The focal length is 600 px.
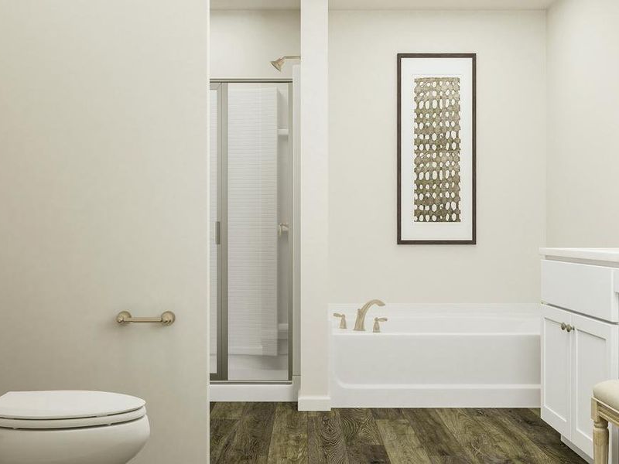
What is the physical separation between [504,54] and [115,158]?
3280mm

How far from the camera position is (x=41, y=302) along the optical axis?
207cm

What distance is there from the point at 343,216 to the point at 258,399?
1.42 m

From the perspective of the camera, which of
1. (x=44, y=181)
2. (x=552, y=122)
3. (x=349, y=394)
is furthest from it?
(x=552, y=122)

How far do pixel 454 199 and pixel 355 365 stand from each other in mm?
1483

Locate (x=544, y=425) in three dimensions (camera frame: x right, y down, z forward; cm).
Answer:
(125, 103, 321)

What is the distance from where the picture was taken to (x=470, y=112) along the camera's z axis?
4.34 meters

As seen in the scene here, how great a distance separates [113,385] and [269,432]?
4.05ft

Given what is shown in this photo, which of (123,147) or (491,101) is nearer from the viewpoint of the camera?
(123,147)

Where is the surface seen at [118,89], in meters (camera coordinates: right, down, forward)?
(-0.65, -0.49, 2.06)

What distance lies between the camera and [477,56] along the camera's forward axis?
437 cm

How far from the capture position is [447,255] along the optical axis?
4359 millimetres

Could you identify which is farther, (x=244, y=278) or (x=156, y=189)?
(x=244, y=278)

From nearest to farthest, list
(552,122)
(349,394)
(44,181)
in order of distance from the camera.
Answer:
(44,181) → (349,394) → (552,122)

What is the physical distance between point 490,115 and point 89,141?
3.16 meters

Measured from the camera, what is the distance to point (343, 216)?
4.35 metres

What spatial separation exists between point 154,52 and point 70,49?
0.28 metres

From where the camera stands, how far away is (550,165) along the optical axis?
4305mm

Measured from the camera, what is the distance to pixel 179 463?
2.11 meters

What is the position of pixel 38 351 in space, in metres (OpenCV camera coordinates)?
(-0.94, 0.41, 2.08)

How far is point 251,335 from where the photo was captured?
3.79m

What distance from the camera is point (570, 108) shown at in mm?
3965

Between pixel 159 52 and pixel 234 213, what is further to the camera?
pixel 234 213
